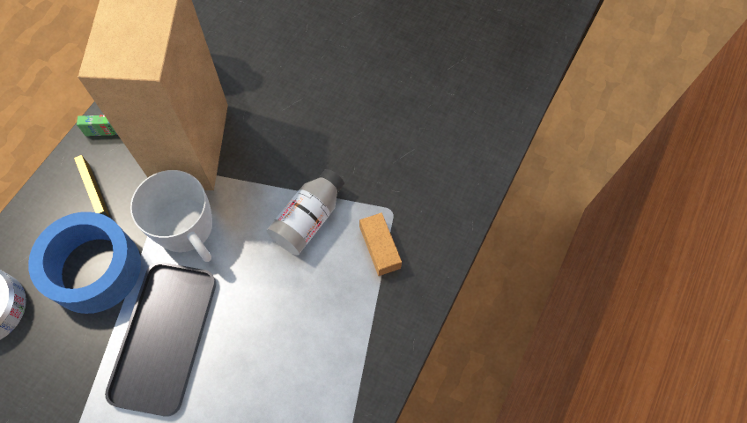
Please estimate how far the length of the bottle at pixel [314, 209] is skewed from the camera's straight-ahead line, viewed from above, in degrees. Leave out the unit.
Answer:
31
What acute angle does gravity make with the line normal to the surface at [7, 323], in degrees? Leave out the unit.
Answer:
89
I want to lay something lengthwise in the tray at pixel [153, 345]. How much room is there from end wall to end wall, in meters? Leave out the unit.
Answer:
0.159
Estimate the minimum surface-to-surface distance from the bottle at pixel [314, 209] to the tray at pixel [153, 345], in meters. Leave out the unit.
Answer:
0.079
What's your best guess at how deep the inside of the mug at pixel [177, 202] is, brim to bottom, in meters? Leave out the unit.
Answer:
0.065
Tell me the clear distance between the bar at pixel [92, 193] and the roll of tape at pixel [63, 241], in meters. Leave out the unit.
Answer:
0.007
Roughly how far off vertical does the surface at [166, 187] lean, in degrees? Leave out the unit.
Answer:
5
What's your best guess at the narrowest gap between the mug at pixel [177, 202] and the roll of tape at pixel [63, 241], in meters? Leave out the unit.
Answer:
0.018
